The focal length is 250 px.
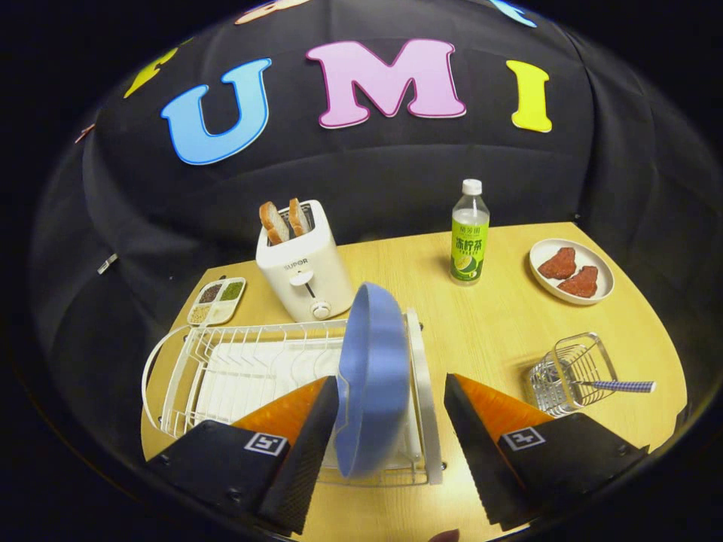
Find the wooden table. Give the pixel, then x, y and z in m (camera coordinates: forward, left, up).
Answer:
[506, 316], at (0.345, -0.234, -0.084)

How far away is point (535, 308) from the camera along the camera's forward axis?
1.119ft

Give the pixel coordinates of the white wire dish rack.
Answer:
(235, 373)

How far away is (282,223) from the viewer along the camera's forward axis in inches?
15.65

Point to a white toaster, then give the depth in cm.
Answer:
[300,271], 33.8 cm

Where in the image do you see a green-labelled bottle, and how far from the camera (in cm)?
(469, 233), 34.2 cm

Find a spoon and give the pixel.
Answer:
(619, 386)

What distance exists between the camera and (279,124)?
44.0cm

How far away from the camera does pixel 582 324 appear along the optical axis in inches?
11.18

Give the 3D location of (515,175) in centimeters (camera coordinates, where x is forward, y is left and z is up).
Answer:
(53.4, -41.1, 31.3)

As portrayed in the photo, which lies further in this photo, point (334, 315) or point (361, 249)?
point (361, 249)

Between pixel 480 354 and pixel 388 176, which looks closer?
pixel 480 354

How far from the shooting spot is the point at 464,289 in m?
0.412

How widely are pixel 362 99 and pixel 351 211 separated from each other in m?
0.320

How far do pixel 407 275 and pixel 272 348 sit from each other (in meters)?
0.292

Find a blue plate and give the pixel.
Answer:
(372, 376)

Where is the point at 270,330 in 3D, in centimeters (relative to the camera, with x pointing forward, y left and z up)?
(34.0, 13.7, -9.8)

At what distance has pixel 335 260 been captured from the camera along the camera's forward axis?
14.46 inches

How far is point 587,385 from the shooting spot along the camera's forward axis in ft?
0.610

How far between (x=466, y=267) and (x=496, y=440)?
0.362 metres

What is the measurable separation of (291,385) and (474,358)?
0.269 meters

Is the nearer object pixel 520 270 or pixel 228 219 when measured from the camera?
pixel 520 270

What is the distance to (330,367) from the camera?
12.94 inches
